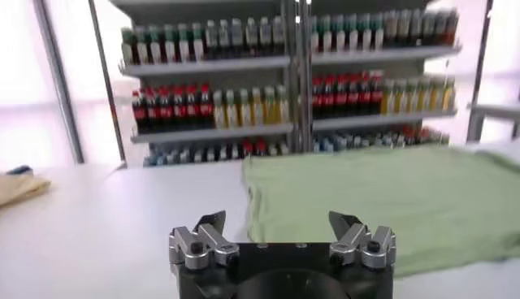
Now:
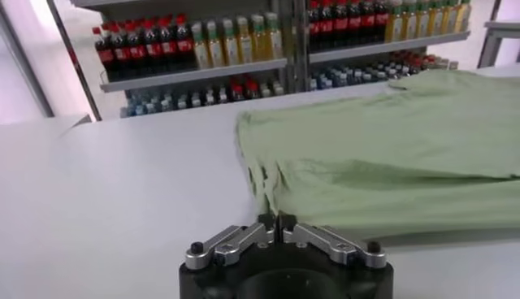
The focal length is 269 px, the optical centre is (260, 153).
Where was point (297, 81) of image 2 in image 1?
[302, 144]
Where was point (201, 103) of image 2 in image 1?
[215, 158]
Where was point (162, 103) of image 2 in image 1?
[181, 156]
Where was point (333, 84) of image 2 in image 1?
[334, 148]
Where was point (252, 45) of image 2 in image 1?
[263, 111]
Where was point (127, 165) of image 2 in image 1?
[154, 201]
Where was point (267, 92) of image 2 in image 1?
[274, 151]
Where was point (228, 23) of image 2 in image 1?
[244, 93]
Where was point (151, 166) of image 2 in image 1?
[172, 202]
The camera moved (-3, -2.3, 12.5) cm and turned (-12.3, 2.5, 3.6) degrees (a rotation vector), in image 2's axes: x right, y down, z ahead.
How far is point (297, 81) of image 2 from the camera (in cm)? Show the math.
Match in image 1: (302, 144)
Lens distortion: small
Without the rotation = (302, 144) rotated by (12.3, -2.5, -3.6) degrees = (289, 83)
Parallax in x = 289 - 297 = -8 px, too small to triangulate
Depth ≈ 130.0 cm
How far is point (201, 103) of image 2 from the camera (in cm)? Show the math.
Match in image 1: (215, 158)
Lens distortion: small
Without the rotation = (215, 158) rotated by (12.3, -2.5, -3.6) degrees = (200, 103)
Parallax in x = 200 - 201 = -1 px, too small to triangulate
Depth ≈ 142.0 cm
